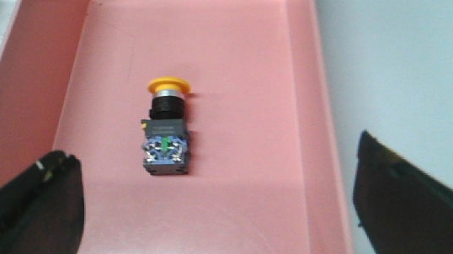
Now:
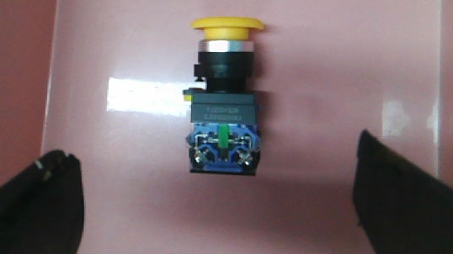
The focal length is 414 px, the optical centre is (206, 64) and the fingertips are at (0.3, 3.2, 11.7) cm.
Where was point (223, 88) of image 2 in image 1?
[165, 117]
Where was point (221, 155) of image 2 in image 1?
[162, 155]
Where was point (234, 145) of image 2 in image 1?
[170, 149]
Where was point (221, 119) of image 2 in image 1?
[163, 133]
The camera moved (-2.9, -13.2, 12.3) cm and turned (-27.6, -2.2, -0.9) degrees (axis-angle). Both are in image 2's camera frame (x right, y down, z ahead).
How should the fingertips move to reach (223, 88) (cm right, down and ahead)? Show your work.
Match in image 1: (165, 117)
Lens distortion: small
With the camera's turn undone = (165, 117) rotated by (27.6, 2.2, 0.9) degrees = (180, -90)
Disparity in y = -90 − 88 = -178 px
Pixels from centre = -90 − 64 = -154 px
Depth = (focal length × move down − pixels from centre × move ahead) / disparity = (414 × (-13.2) − (-154) × 12.3) / (-178) = (-5464.8 − (-1894.2)) / (-178) = -3570.6 / (-178) = 20.1 cm
Right of the camera = (x − centre x) × depth / focal length = (223 − 206) × 20.1 / 414 = 0.8 cm
Down from the camera = (y − centre y) × depth / focal length = (88 − 64) × 20.1 / 414 = 1.2 cm
From the fingertips = (right, down, depth) − fingertips = (0.8, 1.2, 20.1) − (0.3, 3.2, 11.7) = (0.5, -2.0, 8.4) cm
Would closing now pinch that exact spot? no
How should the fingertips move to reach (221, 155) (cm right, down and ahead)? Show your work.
Match in image 1: (162, 155)
Lens distortion: small
With the camera's turn undone = (162, 155) rotated by (27.6, 2.2, 0.9) degrees = (178, -49)
Disparity in y = -49 − 155 = -204 px
Pixels from centre = -49 − 64 = -113 px
Depth = (focal length × move down − pixels from centre × move ahead) / disparity = (414 × (-13.2) − (-113) × 12.3) / (-204) = (-5464.8 − (-1389.9)) / (-204) = -4074.9 / (-204) = 20.0 cm
Right of the camera = (x − centre x) × depth / focal length = (221 − 206) × 20.0 / 414 = 0.7 cm
Down from the camera = (y − centre y) × depth / focal length = (155 − 64) × 20.0 / 414 = 4.4 cm
From the fingertips = (right, down, depth) − fingertips = (0.7, 4.4, 20.0) − (0.3, 3.2, 11.7) = (0.4, 1.2, 8.3) cm
Would closing now pinch that exact spot? no
